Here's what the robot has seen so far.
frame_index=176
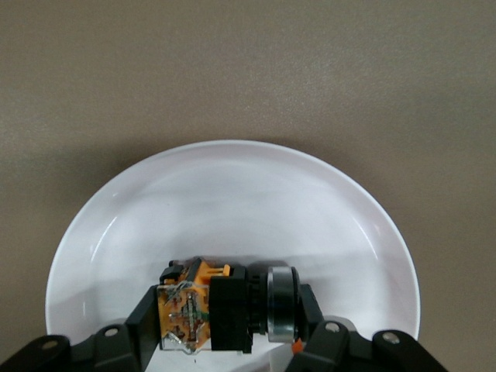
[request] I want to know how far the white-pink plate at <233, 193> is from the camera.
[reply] 15.1 centimeters, roughly.
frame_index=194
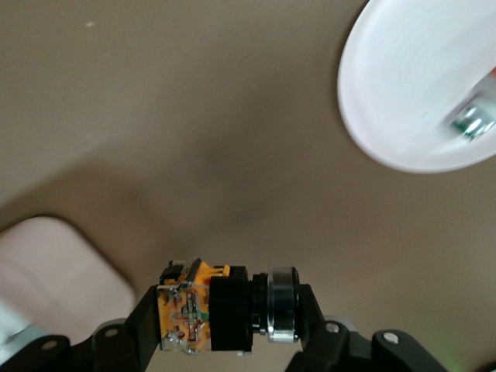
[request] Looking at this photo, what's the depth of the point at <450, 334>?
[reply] Looks like 43.5 centimeters.
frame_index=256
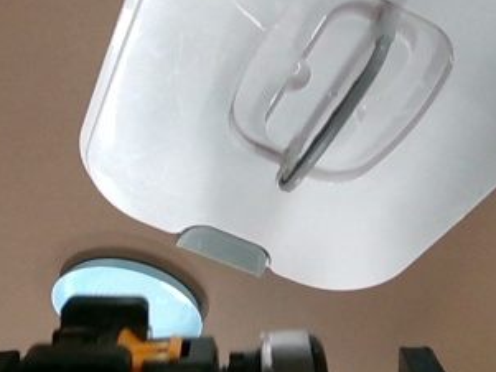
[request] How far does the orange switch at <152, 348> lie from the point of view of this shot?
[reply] About 16.9 centimeters.
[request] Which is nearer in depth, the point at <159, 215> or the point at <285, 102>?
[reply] I'd say the point at <285, 102>.
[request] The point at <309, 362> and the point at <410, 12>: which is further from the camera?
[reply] The point at <410, 12>, it's more distant.
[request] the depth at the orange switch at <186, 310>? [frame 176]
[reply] That's 13.8 centimeters.
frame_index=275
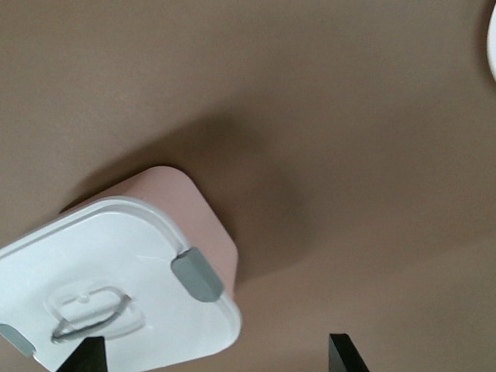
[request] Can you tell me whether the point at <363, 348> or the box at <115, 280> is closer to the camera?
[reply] That would be the box at <115, 280>.
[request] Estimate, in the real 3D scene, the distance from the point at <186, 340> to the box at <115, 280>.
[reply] It's about 11.4 centimeters.
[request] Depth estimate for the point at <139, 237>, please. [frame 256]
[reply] Its depth is about 70.4 centimeters.
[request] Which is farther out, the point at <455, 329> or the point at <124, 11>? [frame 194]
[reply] The point at <455, 329> is further.
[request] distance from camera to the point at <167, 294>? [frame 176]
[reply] 14.1 centimeters.
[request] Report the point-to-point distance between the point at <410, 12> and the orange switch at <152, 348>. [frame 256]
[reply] It comes to 20.9 centimeters.
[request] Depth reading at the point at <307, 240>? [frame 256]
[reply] Around 43.2 centimeters.
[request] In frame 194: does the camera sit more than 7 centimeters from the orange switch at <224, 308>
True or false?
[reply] true
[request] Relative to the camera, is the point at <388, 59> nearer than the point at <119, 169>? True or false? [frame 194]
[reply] true
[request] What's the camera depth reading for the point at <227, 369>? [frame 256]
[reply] Around 16.5 centimeters.
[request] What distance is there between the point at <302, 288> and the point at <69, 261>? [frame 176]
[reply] About 11.4 centimeters.
